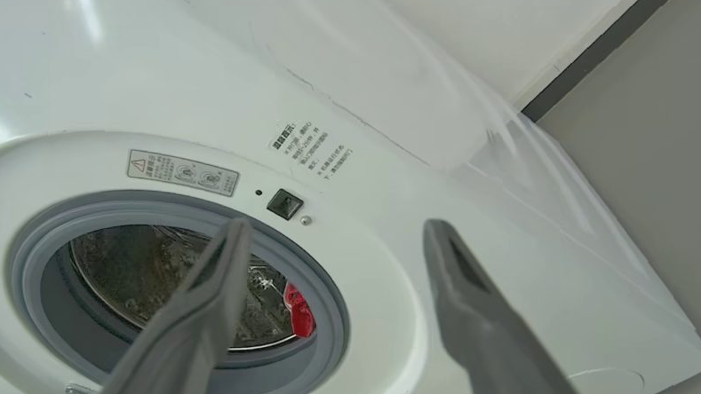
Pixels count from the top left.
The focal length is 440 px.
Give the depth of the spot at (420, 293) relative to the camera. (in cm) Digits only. 37.3
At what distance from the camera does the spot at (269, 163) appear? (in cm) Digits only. 29.8
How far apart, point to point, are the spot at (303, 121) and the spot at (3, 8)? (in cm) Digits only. 18.5
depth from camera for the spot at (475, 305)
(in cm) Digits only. 8.4
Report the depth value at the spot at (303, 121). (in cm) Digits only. 28.1
